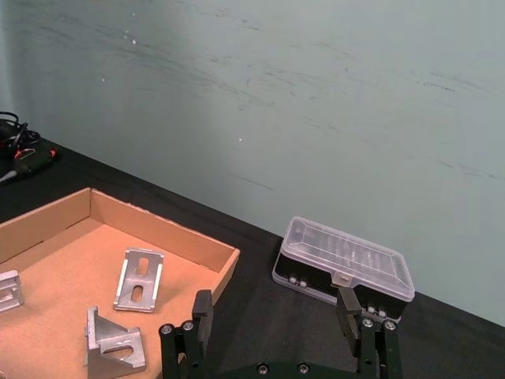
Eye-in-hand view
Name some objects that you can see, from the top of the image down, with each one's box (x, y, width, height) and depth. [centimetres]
1. black electronic device: [0, 141, 58, 43]; 42.4 cm
2. brown cardboard box: [0, 189, 239, 190]; 32.2 cm
3. clear plastic box: [280, 217, 135, 85]; 36.5 cm
4. silver metal bracket: [114, 248, 50, 65]; 30.8 cm
5. silver metal bracket: [84, 306, 63, 73]; 24.5 cm

